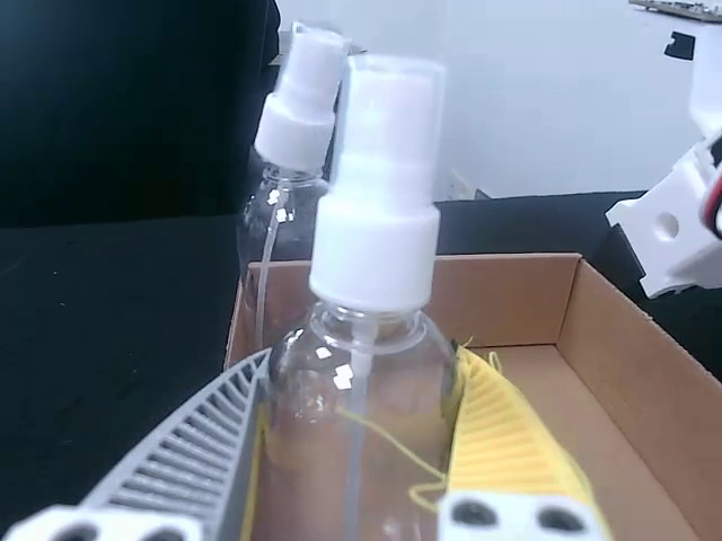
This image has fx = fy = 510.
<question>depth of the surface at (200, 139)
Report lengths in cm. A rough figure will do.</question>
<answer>around 54 cm</answer>
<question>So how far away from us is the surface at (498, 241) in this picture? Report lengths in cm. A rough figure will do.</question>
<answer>around 39 cm</answer>
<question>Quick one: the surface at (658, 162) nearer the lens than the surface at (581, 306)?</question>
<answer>no</answer>
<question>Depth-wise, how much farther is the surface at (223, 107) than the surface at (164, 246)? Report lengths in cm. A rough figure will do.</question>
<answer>around 17 cm</answer>
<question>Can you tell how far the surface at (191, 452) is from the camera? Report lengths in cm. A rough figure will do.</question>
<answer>around 9 cm</answer>
